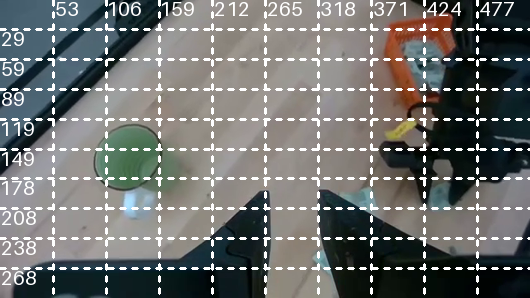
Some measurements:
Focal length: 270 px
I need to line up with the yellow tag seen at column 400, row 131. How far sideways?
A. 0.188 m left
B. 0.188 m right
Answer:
B.
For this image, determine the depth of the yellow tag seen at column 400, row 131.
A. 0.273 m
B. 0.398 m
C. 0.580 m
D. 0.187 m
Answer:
B.
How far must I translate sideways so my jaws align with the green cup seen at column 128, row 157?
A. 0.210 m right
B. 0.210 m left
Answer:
B.
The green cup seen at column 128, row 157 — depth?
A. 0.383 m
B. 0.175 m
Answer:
A.
